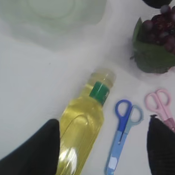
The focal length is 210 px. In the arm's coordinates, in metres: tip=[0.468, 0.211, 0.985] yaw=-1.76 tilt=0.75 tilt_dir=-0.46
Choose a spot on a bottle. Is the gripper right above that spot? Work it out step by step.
Bottle: at (80, 132)
Spot straight below the gripper: (69, 145)
Offset right in the image ≈ 0.014 m
Offset up in the image ≈ 0.017 m
Image right, in the arm's axes = (cos(yaw), sin(yaw)) = (cos(-1.76), sin(-1.76)) = (-0.188, -0.982)
Image up, in the arm's axes = (-sin(yaw), cos(yaw)) = (0.982, -0.188)
Move = offset right × image right + offset up × image up = 0.014 × (-0.188, -0.982) + 0.017 × (0.982, -0.188) = (0.014, -0.017) m
Goal = tip + move = (0.468, 0.211) + (0.014, -0.017) = (0.482, 0.194) m
Distance to move = √(0.014² + (-0.017)²) = 0.022 m
Lined up (within 0.02 m)? 0.022 ≥ 0.02, so no
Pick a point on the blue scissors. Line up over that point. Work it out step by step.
Blue scissors: at (121, 132)
Spot straight below the gripper: (69, 145)
Offset right in the image ≈ 0.090 m
Offset up in the image ≈ 0.024 m
Image right, in the arm's axes = (cos(yaw), sin(yaw)) = (cos(-1.76), sin(-1.76)) = (-0.188, -0.982)
Image up, in the arm's axes = (-sin(yaw), cos(yaw)) = (0.982, -0.188)
Move = offset right × image right + offset up × image up = 0.090 × (-0.188, -0.982) + 0.024 × (0.982, -0.188) = (0.007, -0.093) m
Goal = tip + move = (0.468, 0.211) + (0.007, -0.093) = (0.475, 0.118) m
Distance to move = √(0.007² + (-0.093)²) = 0.093 m
Already lined up (within 0.02 m)? 0.093 ≥ 0.02, so no
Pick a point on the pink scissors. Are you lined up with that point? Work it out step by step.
Pink scissors: at (162, 108)
Spot straight below the gripper: (69, 145)
Offset right in the image ≈ 0.168 m
Offset up in the image ≈ 0.069 m
Image right, in the arm's axes = (cos(yaw), sin(yaw)) = (cos(-1.76), sin(-1.76)) = (-0.188, -0.982)
Image up, in the arm's axes = (-sin(yaw), cos(yaw)) = (0.982, -0.188)
Move = offset right × image right + offset up × image up = 0.168 × (-0.188, -0.982) + 0.069 × (0.982, -0.188) = (0.036, -0.178) m
Goal = tip + move = (0.468, 0.211) + (0.036, -0.178) = (0.504, 0.033) m
Distance to move = √(0.036² + (-0.178)²) = 0.182 m
Lined up (within 0.02 m)? 0.182 ≥ 0.02, so no
